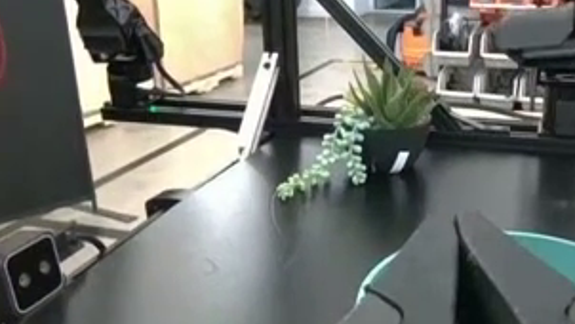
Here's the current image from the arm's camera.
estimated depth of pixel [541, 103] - 750 millimeters
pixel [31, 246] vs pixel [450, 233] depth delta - 373 millimeters
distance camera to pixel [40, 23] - 2518 millimeters
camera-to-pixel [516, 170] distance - 652 millimeters
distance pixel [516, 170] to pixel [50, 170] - 2342 millimeters
